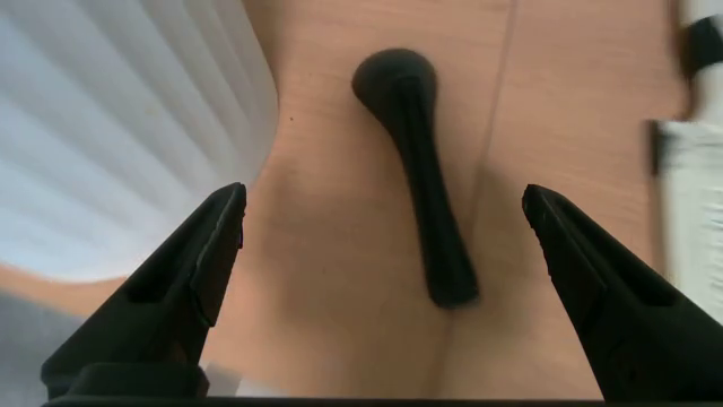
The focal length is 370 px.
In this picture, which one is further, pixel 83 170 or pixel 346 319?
pixel 346 319

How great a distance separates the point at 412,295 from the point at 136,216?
134 mm

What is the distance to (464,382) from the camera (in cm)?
17.7

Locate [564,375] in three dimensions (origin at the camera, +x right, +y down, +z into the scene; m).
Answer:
(0.098, 0.083, 0.175)

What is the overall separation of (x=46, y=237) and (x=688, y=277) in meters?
0.289

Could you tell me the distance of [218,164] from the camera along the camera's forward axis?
0.582ft

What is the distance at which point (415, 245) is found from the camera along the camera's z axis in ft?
0.659

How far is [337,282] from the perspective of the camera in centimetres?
19.5

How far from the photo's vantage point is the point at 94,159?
12.5 cm

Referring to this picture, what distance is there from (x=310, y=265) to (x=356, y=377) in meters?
0.060

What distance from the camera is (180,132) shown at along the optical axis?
14.8cm

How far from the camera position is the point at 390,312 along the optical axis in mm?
188

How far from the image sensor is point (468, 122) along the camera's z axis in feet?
0.756

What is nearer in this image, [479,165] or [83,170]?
[83,170]

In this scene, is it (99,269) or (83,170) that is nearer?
(83,170)

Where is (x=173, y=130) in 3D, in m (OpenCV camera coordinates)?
(-0.073, -0.028, 0.144)

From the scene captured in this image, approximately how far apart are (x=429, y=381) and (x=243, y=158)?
0.147m

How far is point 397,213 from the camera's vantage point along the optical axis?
0.208 metres

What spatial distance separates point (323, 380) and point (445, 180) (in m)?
0.127

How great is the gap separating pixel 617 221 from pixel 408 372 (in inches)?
5.43

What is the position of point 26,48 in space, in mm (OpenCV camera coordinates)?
(-84, -39, 92)
